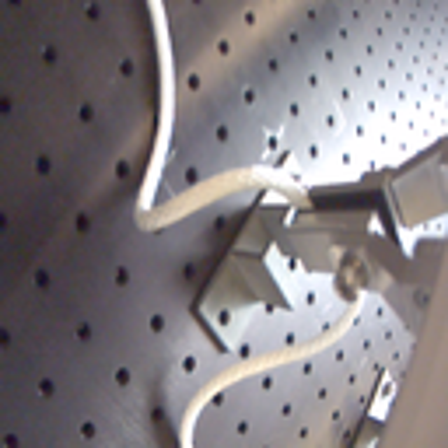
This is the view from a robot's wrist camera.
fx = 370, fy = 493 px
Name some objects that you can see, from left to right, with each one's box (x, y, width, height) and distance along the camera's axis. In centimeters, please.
- white cable: [136, 164, 168, 67], 13.3 cm
- white cable: [136, 0, 39, 214], 15.8 cm
- metal bracket: [196, 192, 105, 158], 17.9 cm
- metal bracket: [354, 371, 45, 77], 27.4 cm

